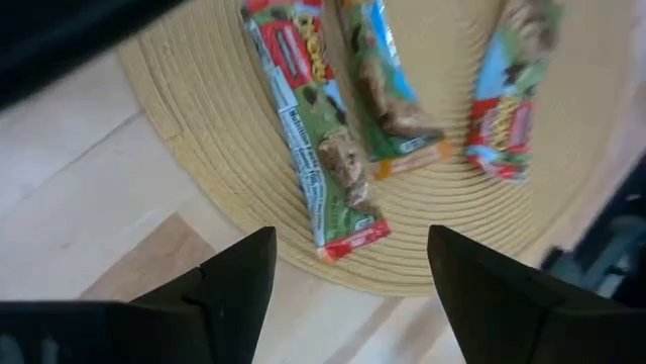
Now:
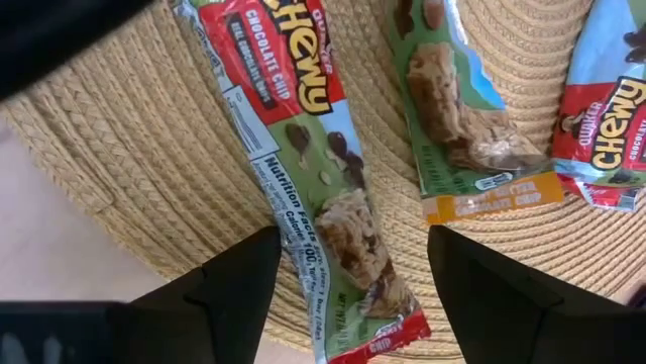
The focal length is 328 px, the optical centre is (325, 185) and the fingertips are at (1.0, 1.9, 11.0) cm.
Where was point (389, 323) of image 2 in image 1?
[363, 218]
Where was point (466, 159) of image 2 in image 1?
[392, 128]
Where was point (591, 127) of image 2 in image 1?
[489, 124]
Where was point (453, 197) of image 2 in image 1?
[390, 160]
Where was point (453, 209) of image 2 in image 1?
[390, 169]
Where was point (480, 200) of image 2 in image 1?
[406, 161]
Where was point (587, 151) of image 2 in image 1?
[488, 139]
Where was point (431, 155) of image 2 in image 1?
[373, 127]
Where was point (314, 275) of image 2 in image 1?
[315, 191]
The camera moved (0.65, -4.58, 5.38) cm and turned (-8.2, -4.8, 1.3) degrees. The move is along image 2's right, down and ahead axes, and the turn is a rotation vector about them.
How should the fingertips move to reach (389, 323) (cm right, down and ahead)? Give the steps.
Match in image 1: (363, 218)
Lens distortion: small
With the camera's turn undone = (363, 218) rotated by (8.2, 4.8, -1.3) degrees = (391, 170)
Shift in y = 170 − 323 = -153 px
Pixels from centre = 170 − 185 = -15 px
Depth = (focal length × move down − pixels from centre × move ahead) ÷ shift = (328 × (-4.58) − (-15) × 5.38) ÷ (-153) = (-1502.24 − (-80.7)) ÷ (-153) = -1421.54 ÷ (-153) = 9.3 cm
Right of the camera = (x − centre x) × depth ÷ focal length = (389 − 325) × 9.3 ÷ 328 = 1.8 cm
Down from the camera = (y − centre y) × depth ÷ focal length = (323 − 185) × 9.3 ÷ 328 = 3.9 cm
From the fingertips = (right, down, depth) − fingertips = (1.8, 3.9, 9.3) − (1.0, 1.9, 11.0) = (0.8, 2.0, -1.7) cm
Between the fingers? maybe
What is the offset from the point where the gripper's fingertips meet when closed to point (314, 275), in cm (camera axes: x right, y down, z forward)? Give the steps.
Match in image 1: (315, 191)
Lens distortion: small
With the camera's turn undone = (315, 191) rotated by (8.2, 4.8, -1.3) degrees = (342, 144)
Shift in y = 144 − 275 = -131 px
Pixels from centre = 144 − 185 = -41 px
Depth = (focal length × move down − pixels from centre × move ahead) ÷ shift = (328 × (-4.58) − (-41) × 5.38) ÷ (-131) = (-1502.24 − (-220.58)) ÷ (-131) = -1281.66 ÷ (-131) = 9.8 cm
Right of the camera = (x − centre x) × depth ÷ focal length = (314 − 325) × 9.8 ÷ 328 = -0.3 cm
Down from the camera = (y − centre y) × depth ÷ focal length = (275 − 185) × 9.8 ÷ 328 = 2.7 cm
From the fingertips = (right, down, depth) − fingertips = (-0.3, 2.7, 9.8) − (1.0, 1.9, 11.0) = (-1.3, 0.8, -1.2) cm
Between the fingers? yes
